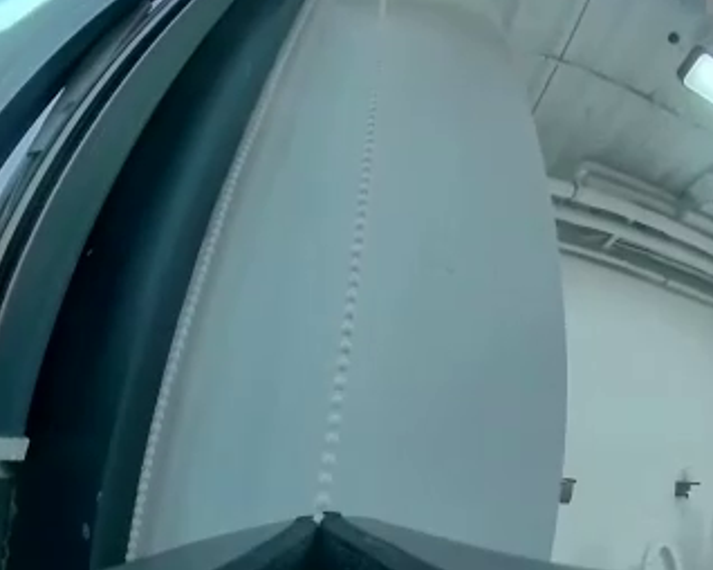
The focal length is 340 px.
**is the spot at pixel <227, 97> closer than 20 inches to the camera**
Yes

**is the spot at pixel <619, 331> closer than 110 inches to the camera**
Yes

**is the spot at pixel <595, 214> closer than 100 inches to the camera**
Yes

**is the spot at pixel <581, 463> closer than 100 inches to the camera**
Yes

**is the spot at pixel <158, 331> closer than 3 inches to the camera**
No

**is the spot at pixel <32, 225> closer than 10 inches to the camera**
Yes

